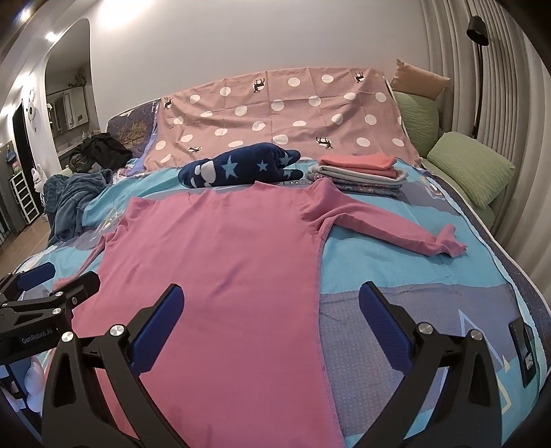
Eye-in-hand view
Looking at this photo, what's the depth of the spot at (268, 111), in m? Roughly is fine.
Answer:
Approx. 1.03 metres.
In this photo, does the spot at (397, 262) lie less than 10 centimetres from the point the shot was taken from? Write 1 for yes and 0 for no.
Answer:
0
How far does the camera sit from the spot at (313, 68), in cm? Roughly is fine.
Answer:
Approx. 100 centimetres.
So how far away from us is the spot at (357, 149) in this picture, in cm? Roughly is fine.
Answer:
Approx. 88 centimetres.
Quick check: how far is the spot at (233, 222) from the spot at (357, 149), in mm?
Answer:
Approx. 762 millimetres.
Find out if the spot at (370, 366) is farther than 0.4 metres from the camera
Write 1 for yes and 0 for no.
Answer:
0
